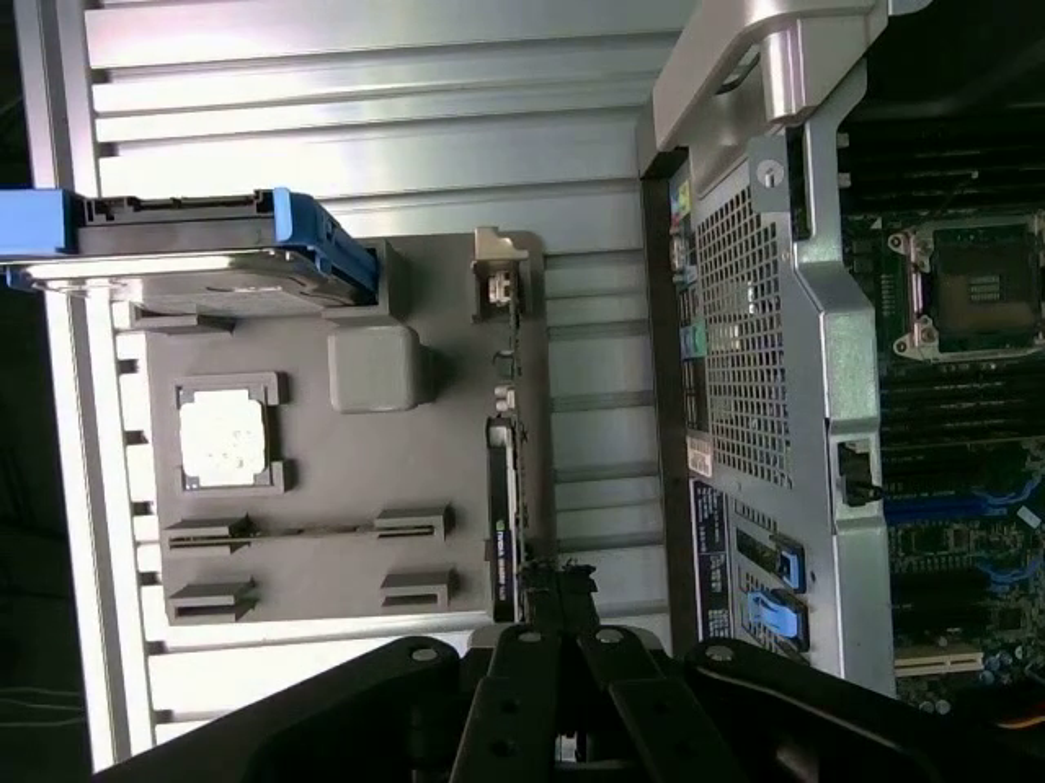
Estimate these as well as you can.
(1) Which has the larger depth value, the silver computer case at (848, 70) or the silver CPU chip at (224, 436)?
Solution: the silver CPU chip
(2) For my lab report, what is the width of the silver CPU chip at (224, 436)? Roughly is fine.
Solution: 5 centimetres
